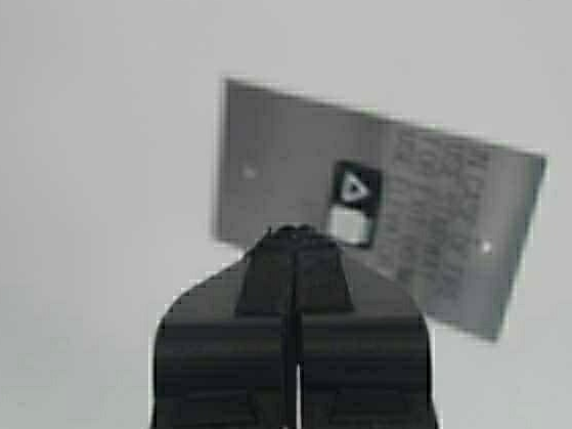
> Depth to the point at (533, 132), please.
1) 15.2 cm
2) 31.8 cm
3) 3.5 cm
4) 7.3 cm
2)
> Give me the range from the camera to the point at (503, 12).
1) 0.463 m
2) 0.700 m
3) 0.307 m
3)
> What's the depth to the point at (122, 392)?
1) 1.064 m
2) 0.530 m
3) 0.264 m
2)
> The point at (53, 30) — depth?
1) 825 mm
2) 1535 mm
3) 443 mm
3)
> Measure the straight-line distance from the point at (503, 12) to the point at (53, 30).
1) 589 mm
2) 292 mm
2)
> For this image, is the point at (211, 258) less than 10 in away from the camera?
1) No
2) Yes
1)
